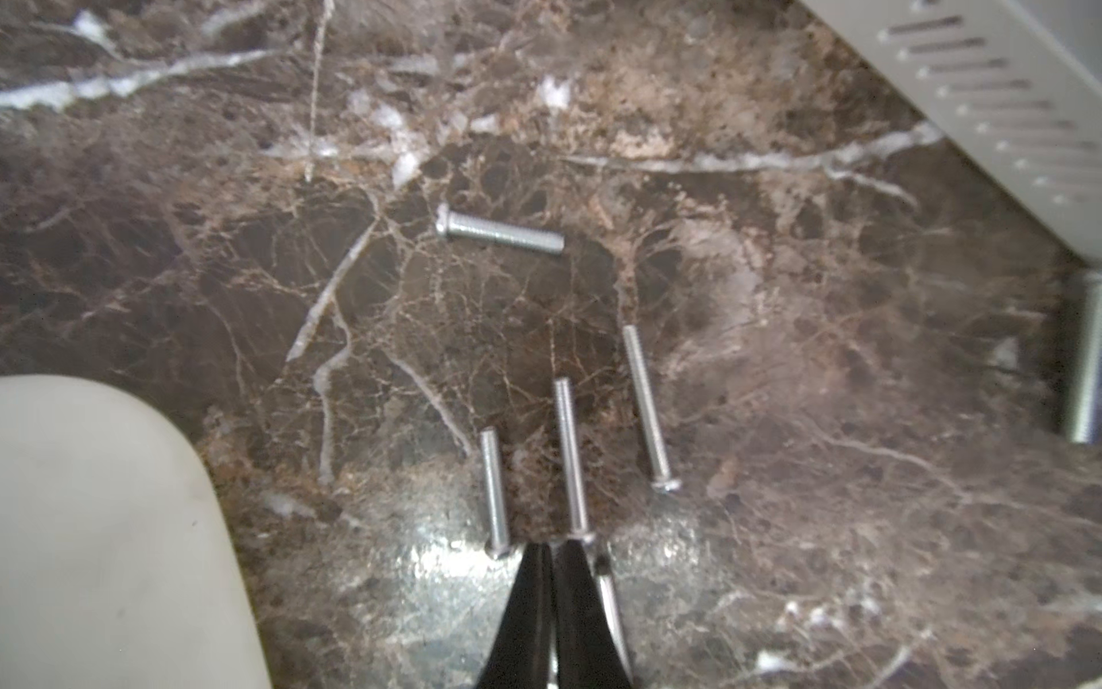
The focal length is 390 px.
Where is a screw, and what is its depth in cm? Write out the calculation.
Location: (453, 223)
Edge pixels: (437, 218), (562, 252)
Span in pixels = sqrt((562 - 437)**2 + (252 - 218)**2) = 130 px
True span ~ 3.3 cm
Distance from the camera = focal length * true span / span in pixels = 390 * 3.3 / 130 = 9.9 cm
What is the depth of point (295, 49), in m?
0.102
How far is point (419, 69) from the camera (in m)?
0.102
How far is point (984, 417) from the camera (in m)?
0.108
